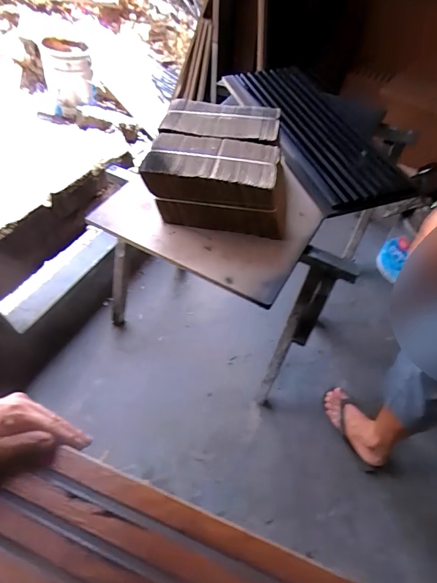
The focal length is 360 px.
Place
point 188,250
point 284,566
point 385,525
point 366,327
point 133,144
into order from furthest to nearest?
1. point 133,144
2. point 366,327
3. point 385,525
4. point 188,250
5. point 284,566

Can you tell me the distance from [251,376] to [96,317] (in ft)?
2.20

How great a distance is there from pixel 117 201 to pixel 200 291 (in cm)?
60.1

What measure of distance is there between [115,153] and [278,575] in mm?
2296

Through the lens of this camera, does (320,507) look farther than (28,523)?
Yes

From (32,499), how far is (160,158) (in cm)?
73.4

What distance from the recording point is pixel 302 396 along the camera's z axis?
1291 millimetres

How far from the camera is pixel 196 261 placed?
0.88 meters

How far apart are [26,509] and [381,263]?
163.5 centimetres

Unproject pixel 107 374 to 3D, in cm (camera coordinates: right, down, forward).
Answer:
(-41.7, 30.9, 134.3)

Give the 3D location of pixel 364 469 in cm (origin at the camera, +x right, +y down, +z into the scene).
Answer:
(46.1, 56.2, 113.4)

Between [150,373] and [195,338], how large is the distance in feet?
0.71

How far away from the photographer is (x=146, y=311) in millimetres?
1481

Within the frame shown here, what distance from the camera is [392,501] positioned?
3.540ft

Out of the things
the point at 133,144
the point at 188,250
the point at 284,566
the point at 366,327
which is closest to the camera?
the point at 284,566

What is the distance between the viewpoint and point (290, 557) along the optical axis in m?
0.33

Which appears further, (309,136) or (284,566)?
(309,136)

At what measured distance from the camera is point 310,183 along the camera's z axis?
1.11 metres

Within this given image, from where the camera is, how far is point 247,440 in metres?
1.18

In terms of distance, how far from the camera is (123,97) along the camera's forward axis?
7.881ft

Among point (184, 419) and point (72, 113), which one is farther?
point (72, 113)

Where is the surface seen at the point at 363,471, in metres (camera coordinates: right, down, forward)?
(0.457, 0.567, 1.131)

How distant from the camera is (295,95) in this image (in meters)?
1.27
